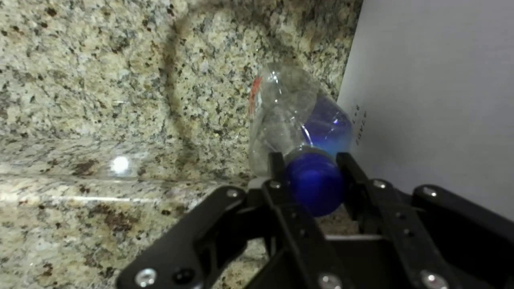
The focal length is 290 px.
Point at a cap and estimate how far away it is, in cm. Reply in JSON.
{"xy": [315, 177], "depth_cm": 14.2}
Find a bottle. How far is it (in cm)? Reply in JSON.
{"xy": [300, 127], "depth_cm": 18.2}
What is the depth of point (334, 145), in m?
0.18
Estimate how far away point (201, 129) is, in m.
0.34
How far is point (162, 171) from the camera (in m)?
0.29
